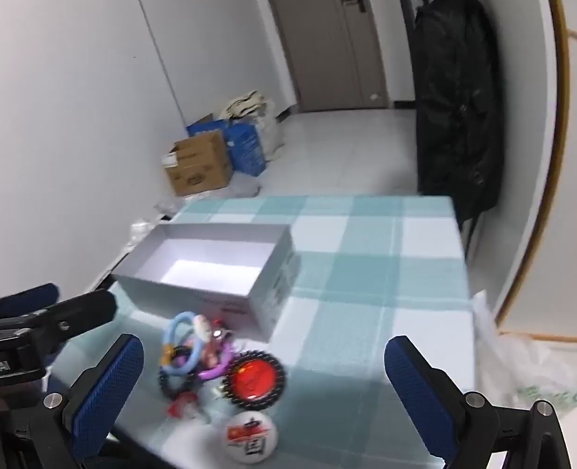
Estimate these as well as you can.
<question>For the log: distance between the surface at (x=247, y=152) and the surface at (x=423, y=211)? A rough figure will do. Write numbers in words.</question>
<answer>Four feet</answer>
<question>depth of the surface at (x=247, y=152)
A rough figure will do. Write numbers in words.</question>
<answer>Five feet</answer>
<question>What distance is the surface at (x=287, y=101) from the camera at? A rough figure will do. Write numbers in words.</question>
<answer>Eight feet</answer>
<question>The surface at (x=223, y=153) closer than 9.1 feet to the lens?</question>
<answer>Yes</answer>
<question>Is the surface at (x=107, y=75) in excess of 2 feet from the lens?</question>
<answer>Yes</answer>
<question>What's the as-the-crow-flies distance from the surface at (x=350, y=66) to the surface at (x=107, y=75)? A rough figure will do. Write numbers in words.</question>
<answer>Six feet</answer>
<question>Camera-to-surface at (x=423, y=211) range? A rough figure will do. Write numbers in words.</question>
<answer>One foot</answer>
